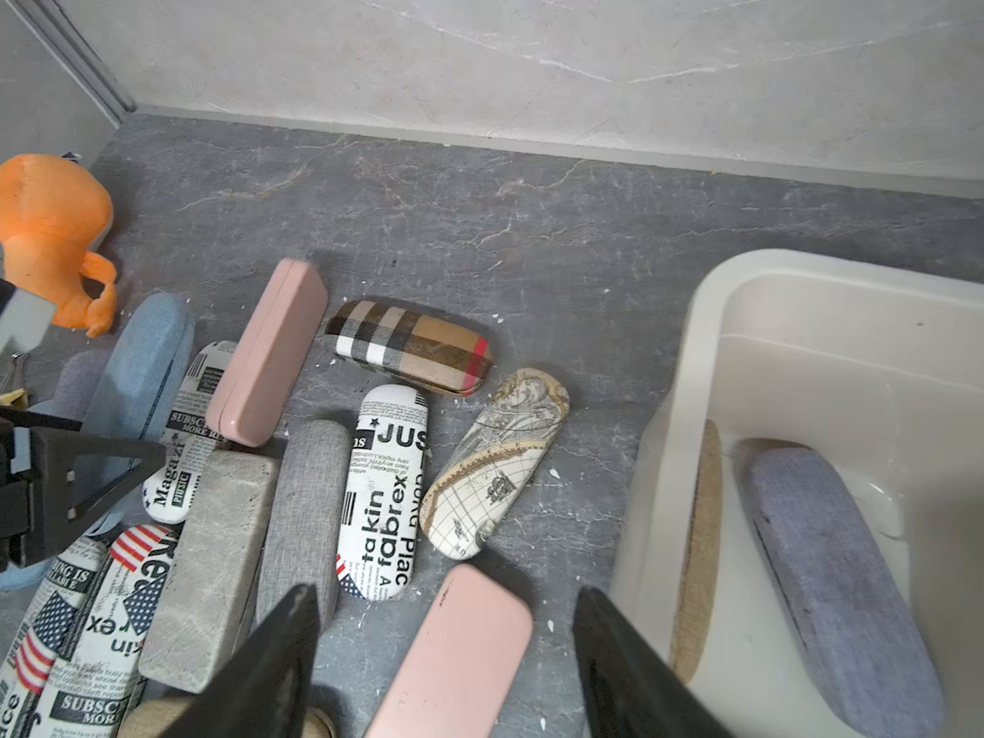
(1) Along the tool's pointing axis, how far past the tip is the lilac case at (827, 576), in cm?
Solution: Looks like 11.5 cm.
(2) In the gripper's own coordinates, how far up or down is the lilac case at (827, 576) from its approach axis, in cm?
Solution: The gripper should go 13.3 cm down.
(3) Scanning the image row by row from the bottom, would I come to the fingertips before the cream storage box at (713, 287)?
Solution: Yes.
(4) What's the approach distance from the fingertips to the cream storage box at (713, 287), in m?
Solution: That'd be 0.134 m.
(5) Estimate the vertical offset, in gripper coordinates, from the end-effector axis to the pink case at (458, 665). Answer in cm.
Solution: Shift 19.9 cm down.
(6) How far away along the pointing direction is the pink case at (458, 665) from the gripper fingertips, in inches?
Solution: About 4.0 in, forward only.
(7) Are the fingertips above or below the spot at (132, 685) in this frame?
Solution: In the frame, the fingertips are above the spot at (132, 685).
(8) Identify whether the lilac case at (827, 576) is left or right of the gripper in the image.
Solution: The answer is right.
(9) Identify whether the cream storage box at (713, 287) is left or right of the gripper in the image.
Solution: Hmm, right.
